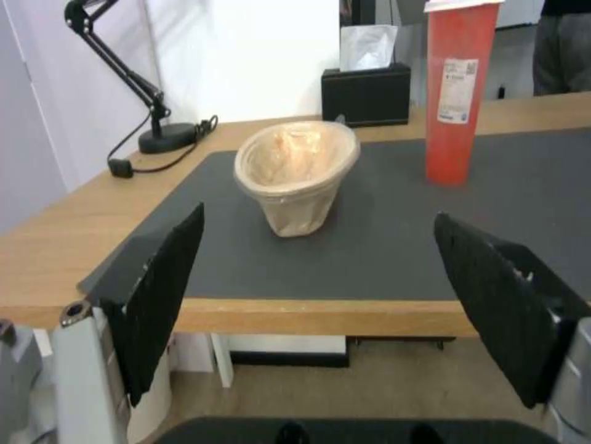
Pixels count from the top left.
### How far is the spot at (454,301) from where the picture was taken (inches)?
roughly 9.8 inches

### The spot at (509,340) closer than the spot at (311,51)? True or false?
true

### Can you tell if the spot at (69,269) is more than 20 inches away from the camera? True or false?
false

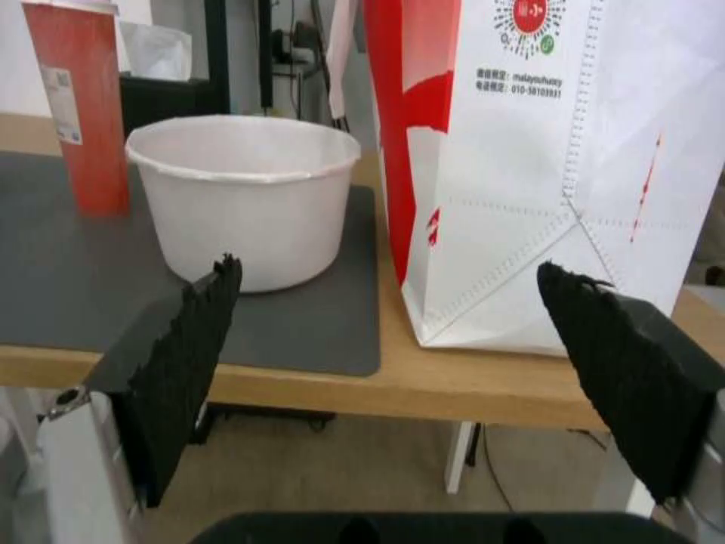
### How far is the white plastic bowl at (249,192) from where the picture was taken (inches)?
roughly 11.6 inches

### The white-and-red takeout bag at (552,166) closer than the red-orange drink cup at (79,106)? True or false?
true

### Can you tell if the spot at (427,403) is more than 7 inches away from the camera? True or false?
true

